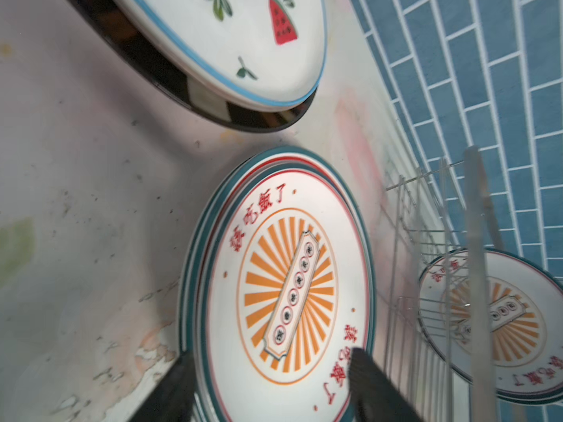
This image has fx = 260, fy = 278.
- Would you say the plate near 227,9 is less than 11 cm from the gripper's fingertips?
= No.
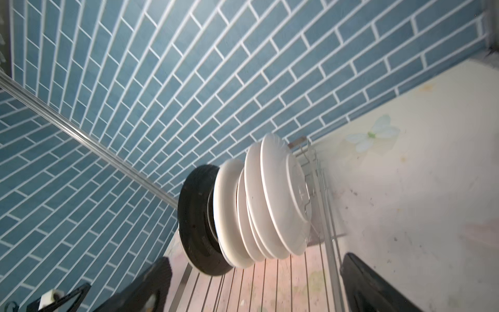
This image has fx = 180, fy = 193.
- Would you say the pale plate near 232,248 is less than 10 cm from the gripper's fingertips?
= No.
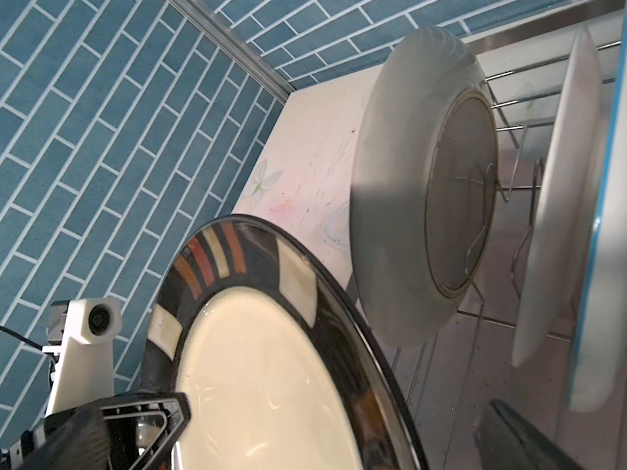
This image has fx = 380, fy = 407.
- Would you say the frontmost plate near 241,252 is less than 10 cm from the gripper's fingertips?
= Yes.
